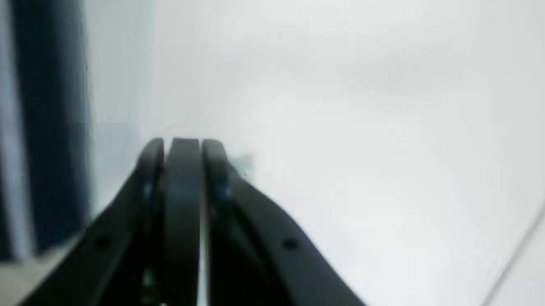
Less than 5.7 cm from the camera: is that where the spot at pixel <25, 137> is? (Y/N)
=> N
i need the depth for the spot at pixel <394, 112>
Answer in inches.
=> 5.8 in
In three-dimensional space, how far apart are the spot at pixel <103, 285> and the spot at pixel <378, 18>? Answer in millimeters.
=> 110 mm
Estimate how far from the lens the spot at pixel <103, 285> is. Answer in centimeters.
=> 6.6 cm
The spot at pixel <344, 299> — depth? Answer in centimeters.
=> 7.0 cm
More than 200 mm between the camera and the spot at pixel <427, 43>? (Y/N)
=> N
